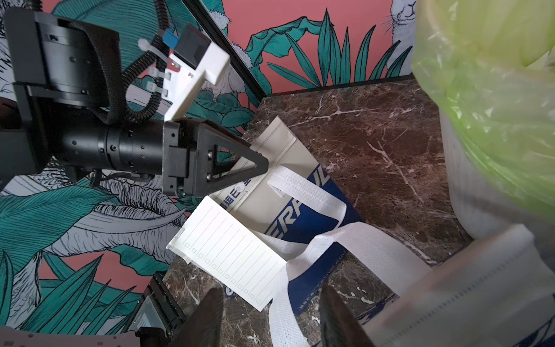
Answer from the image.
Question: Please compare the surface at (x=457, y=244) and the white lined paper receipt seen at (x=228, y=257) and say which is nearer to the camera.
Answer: the white lined paper receipt seen at (x=228, y=257)

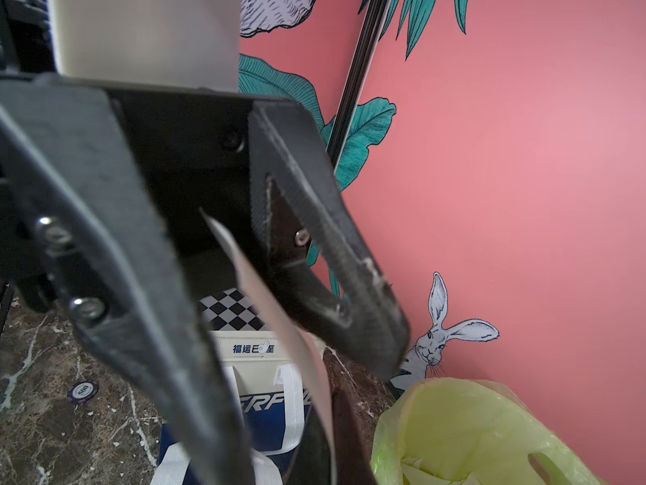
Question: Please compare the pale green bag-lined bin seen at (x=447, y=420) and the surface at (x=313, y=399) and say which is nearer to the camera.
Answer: the surface at (x=313, y=399)

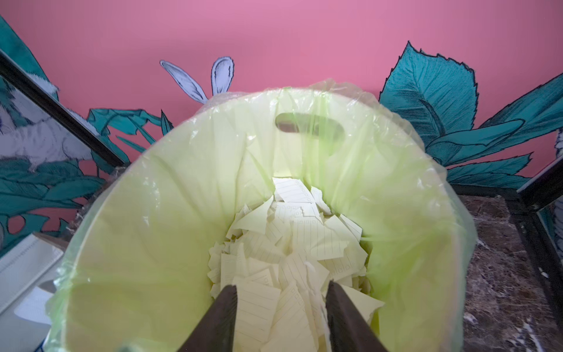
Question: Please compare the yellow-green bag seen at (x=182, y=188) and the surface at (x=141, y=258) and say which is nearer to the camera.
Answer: the surface at (x=141, y=258)

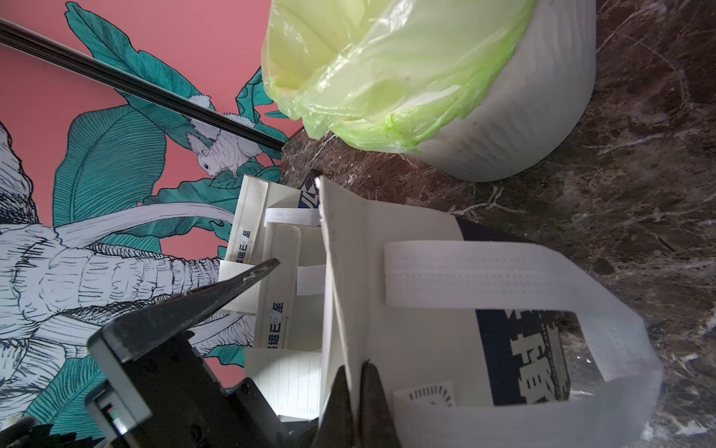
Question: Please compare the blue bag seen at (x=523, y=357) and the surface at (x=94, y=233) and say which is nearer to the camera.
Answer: the blue bag seen at (x=523, y=357)

